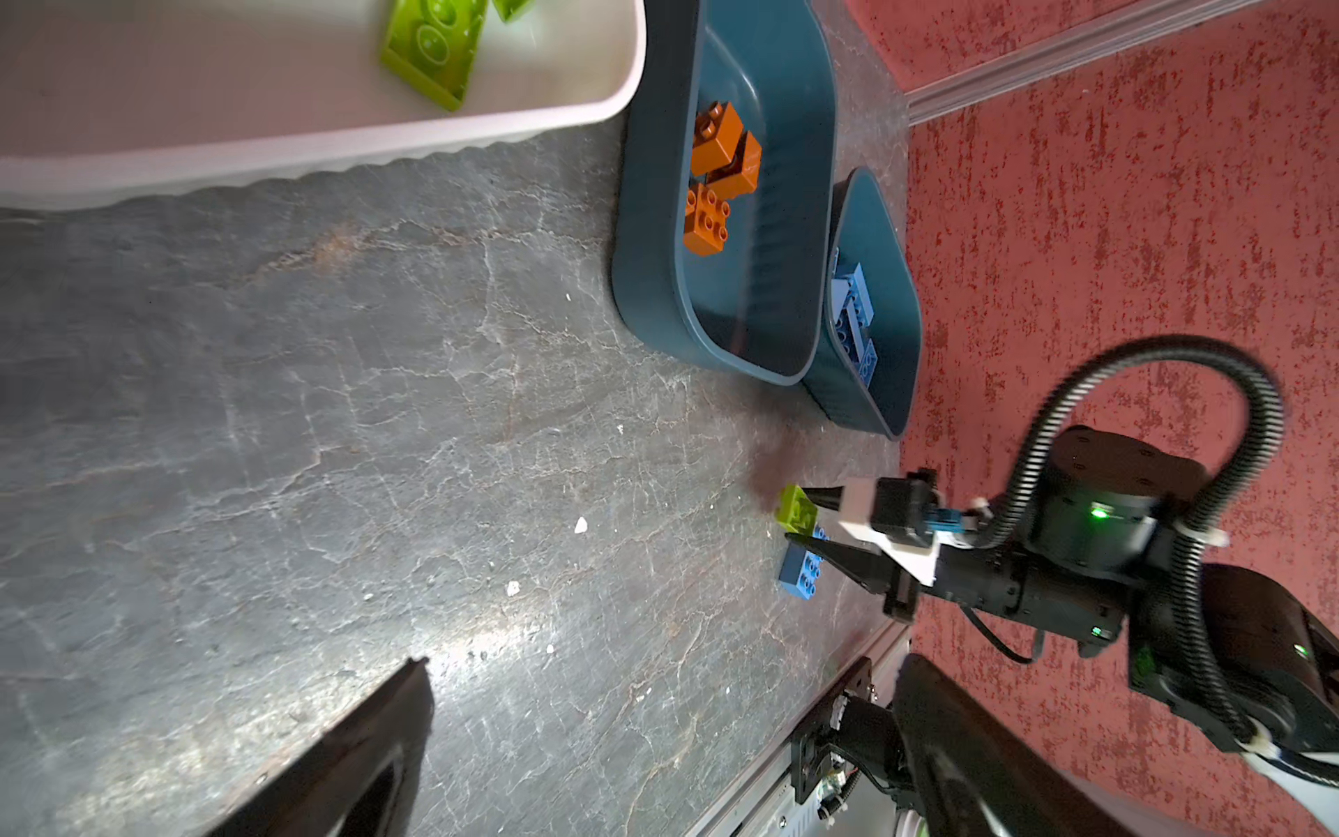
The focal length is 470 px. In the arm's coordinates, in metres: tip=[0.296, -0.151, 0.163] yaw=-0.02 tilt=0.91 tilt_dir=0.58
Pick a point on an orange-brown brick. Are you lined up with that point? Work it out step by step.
Orange-brown brick: at (718, 129)
Where the gripper would land, going straight down: (390, 545)
Offset right in the image ≈ 0.176 m
Offset up in the image ≈ 0.220 m
Image right, in the arm's axes = (cos(yaw), sin(yaw)) = (cos(-0.02), sin(-0.02)) = (1.000, -0.020)
Image up, in the arm's axes = (-sin(yaw), cos(yaw)) = (0.020, 1.000)
Move = offset right · image right + offset up · image up = 0.176 · (1.000, -0.020) + 0.220 · (0.020, 1.000) = (0.180, 0.216) m
Target = tip + move = (0.296, -0.151) + (0.180, 0.216) = (0.476, 0.065) m
Length of the move = √(0.180² + 0.216²) = 0.281 m
Lined up (within 0.02 m)? 0.281 ≥ 0.02, so no
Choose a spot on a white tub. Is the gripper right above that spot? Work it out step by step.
White tub: at (160, 97)
Where the gripper would land, going straight down: (390, 545)
Offset right in the image ≈ -0.066 m
Offset up in the image ≈ 0.143 m
Image right, in the arm's axes = (cos(yaw), sin(yaw)) = (cos(-0.02), sin(-0.02)) = (1.000, -0.020)
Image up, in the arm's axes = (-sin(yaw), cos(yaw)) = (0.020, 1.000)
Move = offset right · image right + offset up · image up = -0.066 · (1.000, -0.020) + 0.143 · (0.020, 1.000) = (-0.063, 0.144) m
Target = tip + move = (0.296, -0.151) + (-0.063, 0.144) = (0.233, -0.007) m
Length of the move = √((-0.063)² + 0.144²) = 0.157 m
Lined up (within 0.02 m)? 0.157 ≥ 0.02, so no
